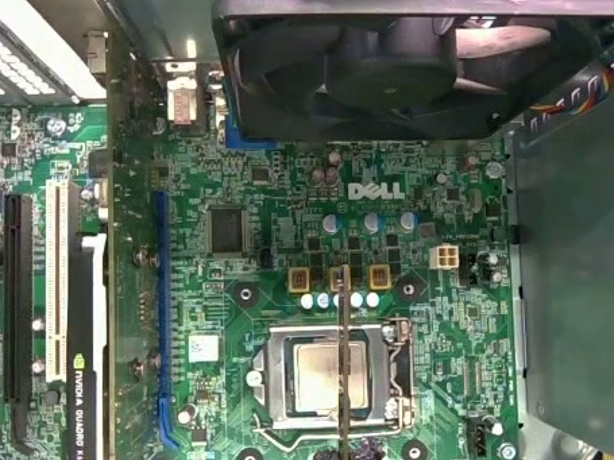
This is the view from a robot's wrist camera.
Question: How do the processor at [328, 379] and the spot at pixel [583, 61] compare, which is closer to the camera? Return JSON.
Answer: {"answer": "spot at pixel [583, 61]"}

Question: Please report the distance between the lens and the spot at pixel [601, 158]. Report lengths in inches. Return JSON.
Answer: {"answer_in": 7.7}

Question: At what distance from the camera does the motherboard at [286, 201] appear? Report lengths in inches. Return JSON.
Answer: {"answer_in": 9.8}

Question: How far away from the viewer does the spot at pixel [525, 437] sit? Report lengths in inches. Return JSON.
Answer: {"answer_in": 9.9}

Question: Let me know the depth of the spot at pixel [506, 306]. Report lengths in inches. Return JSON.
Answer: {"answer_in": 9.8}

